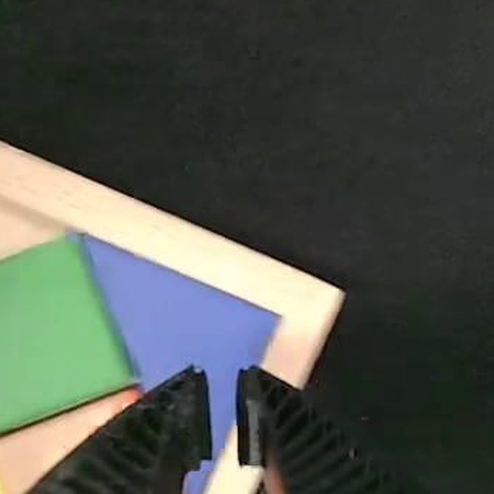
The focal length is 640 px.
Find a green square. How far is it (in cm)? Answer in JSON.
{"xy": [34, 348], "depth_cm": 14.3}
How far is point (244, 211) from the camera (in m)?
0.15
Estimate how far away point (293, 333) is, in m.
0.15
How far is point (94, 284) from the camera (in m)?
0.14
